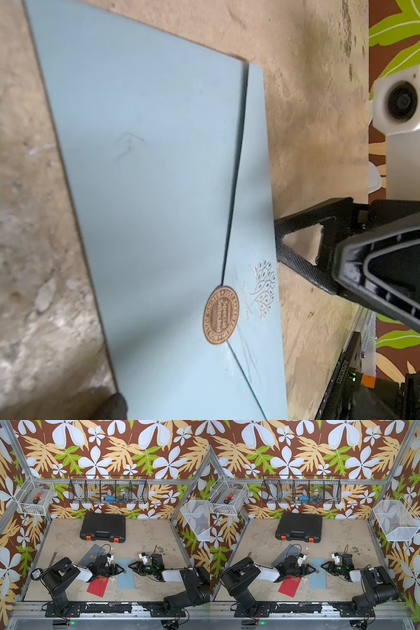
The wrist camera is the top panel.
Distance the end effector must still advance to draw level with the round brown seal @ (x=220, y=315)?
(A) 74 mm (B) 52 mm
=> (B) 52 mm
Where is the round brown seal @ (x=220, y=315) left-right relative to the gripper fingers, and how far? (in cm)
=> left: 1.2 cm
